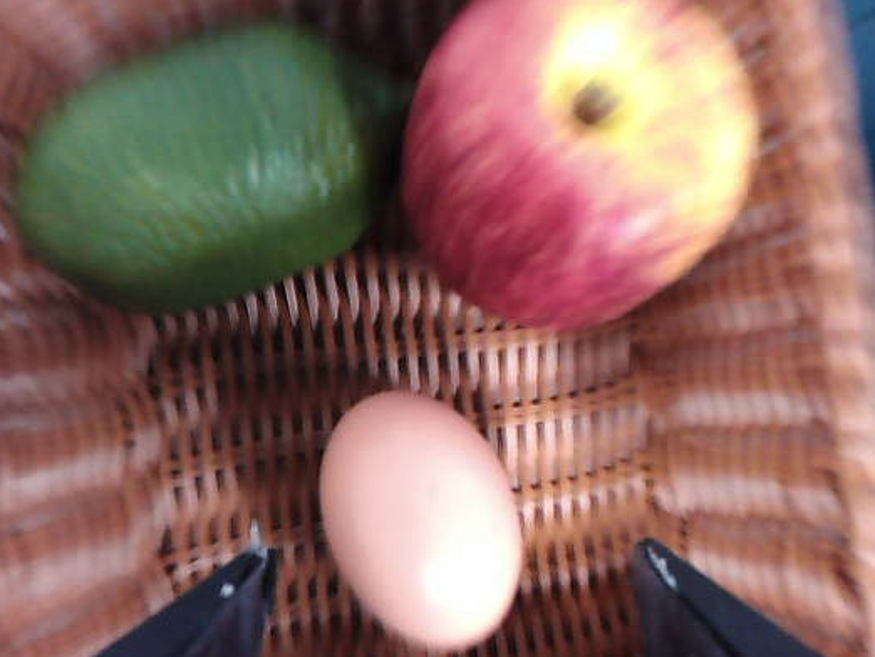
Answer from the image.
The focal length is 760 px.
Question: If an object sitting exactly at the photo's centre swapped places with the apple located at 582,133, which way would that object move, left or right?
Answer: right

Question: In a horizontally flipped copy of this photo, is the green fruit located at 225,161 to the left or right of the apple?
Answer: right

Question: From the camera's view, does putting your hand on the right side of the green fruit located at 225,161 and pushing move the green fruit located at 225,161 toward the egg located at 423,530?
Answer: no

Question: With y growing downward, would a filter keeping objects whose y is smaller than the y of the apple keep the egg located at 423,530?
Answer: no

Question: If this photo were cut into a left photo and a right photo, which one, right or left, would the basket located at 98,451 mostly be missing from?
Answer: right

